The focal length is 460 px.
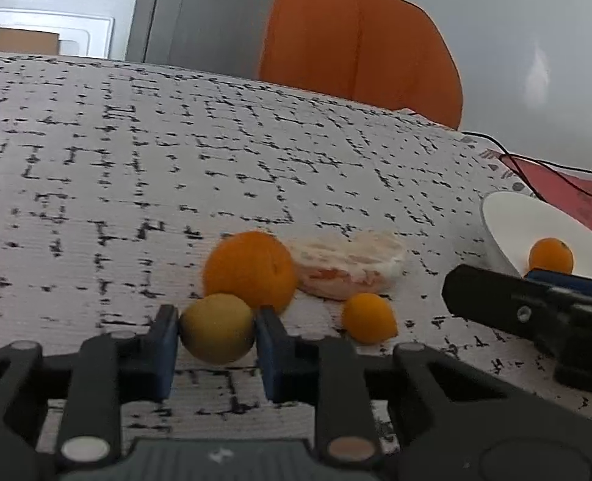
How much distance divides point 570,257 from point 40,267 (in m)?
0.34

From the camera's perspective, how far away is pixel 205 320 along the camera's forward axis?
13.7 cm

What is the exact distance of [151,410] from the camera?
147mm

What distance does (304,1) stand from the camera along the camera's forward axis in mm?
674

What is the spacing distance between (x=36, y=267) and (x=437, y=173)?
0.36 meters

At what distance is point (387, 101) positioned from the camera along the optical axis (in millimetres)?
851

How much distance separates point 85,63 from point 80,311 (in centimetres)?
32.6

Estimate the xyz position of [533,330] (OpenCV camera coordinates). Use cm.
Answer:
(7.4, 2.8, 12.4)

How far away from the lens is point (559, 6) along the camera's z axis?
0.87 meters

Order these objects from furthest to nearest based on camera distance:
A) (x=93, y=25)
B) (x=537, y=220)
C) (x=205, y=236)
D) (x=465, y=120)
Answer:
1. (x=93, y=25)
2. (x=465, y=120)
3. (x=537, y=220)
4. (x=205, y=236)

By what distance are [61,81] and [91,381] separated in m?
0.35

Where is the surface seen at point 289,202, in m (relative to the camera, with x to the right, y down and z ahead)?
(-0.004, -0.024, 0.286)

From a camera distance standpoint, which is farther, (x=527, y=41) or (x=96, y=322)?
(x=527, y=41)

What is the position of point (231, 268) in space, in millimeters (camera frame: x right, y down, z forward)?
(-26, 11, 180)

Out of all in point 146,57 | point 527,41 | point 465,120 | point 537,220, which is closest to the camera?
point 537,220

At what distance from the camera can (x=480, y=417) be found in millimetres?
69

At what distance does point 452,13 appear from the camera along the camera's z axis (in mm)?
1222

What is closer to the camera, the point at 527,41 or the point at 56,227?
the point at 56,227

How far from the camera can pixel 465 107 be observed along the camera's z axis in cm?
120.3

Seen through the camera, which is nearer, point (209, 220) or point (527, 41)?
point (209, 220)

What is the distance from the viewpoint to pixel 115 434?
6.2 cm

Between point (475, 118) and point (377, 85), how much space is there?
0.48 m

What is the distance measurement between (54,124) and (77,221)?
0.12 metres
